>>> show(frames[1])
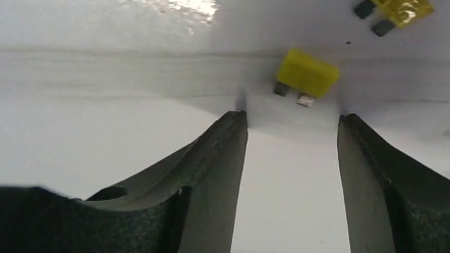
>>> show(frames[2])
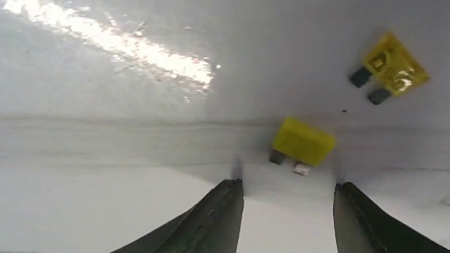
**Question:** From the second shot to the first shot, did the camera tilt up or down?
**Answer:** down

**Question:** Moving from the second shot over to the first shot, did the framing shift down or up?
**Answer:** down

